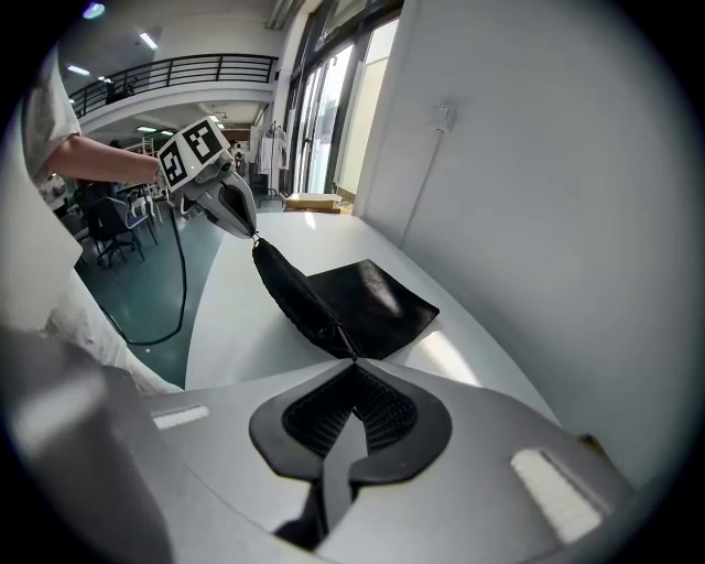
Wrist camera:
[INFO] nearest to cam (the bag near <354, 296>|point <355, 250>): bag near <354, 296>
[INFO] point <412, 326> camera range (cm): 31.5
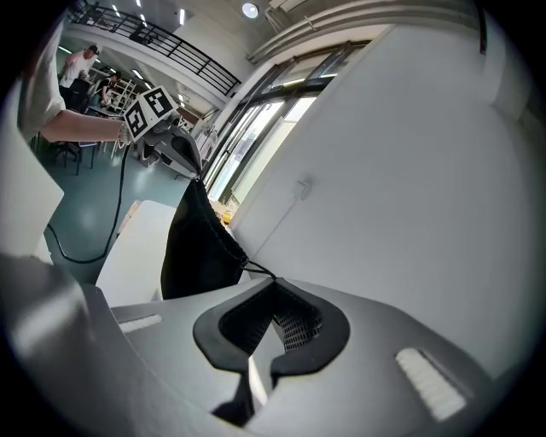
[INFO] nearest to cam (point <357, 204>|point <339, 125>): point <357, 204>
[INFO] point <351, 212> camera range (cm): 49.1
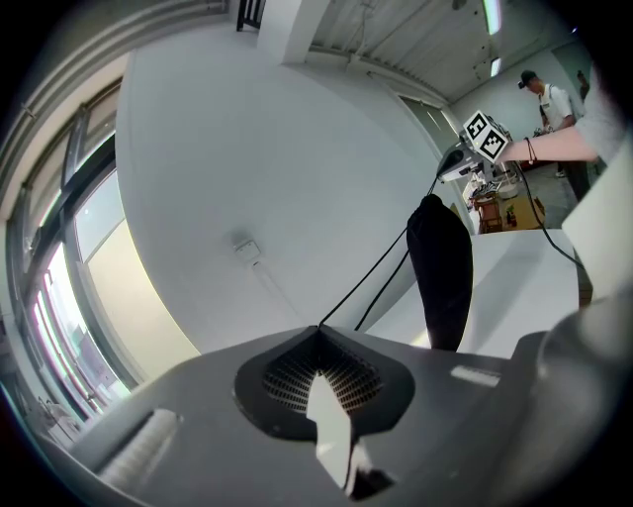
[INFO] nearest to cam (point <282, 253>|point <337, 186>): point <282, 253>
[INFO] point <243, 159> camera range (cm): 53.2
